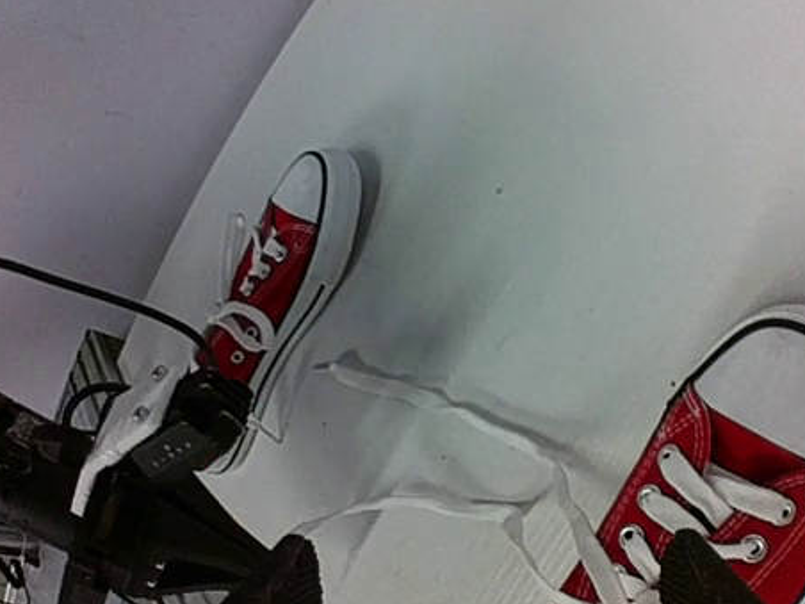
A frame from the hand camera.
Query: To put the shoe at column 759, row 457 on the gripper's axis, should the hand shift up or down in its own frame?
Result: Down
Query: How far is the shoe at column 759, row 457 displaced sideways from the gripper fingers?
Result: Right 9.2 centimeters
